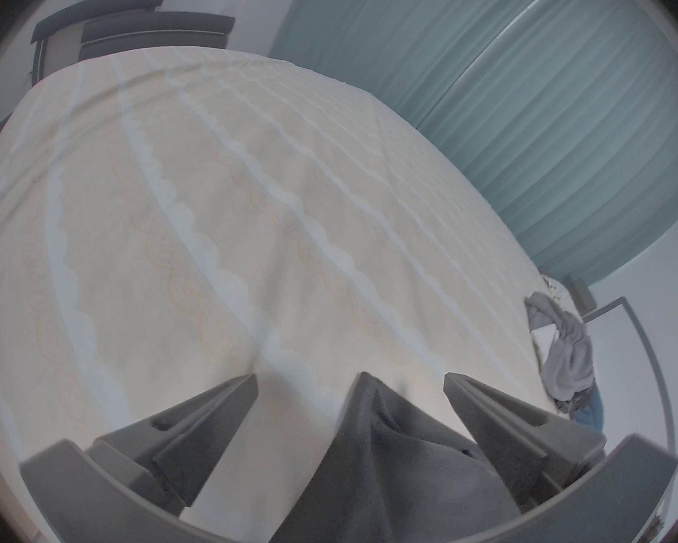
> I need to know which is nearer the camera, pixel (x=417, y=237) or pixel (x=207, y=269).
Pixel (x=207, y=269)
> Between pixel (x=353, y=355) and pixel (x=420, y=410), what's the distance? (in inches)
2.3 in
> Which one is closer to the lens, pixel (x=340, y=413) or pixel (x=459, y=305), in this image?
Pixel (x=340, y=413)
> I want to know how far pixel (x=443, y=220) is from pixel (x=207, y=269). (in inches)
13.1 in
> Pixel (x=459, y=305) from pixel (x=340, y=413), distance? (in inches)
7.0 in
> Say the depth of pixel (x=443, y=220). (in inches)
12.2 in
